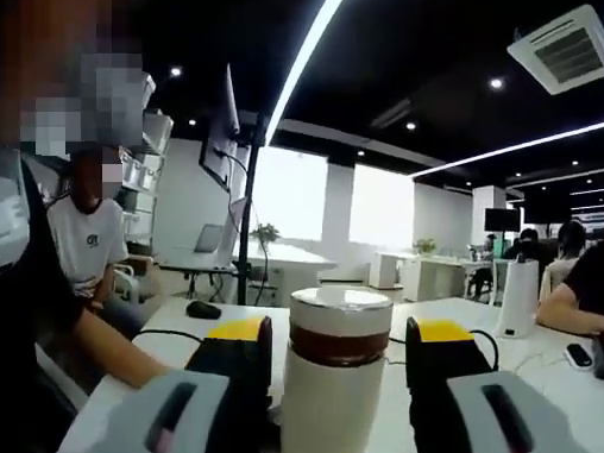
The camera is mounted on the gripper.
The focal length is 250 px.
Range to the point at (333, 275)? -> 5.00 meters
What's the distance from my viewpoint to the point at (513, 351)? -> 0.38 meters
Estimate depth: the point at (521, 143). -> 2.79 meters
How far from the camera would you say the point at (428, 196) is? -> 5.62 meters
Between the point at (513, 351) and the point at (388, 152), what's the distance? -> 4.92 meters
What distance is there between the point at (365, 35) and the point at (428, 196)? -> 4.64 meters
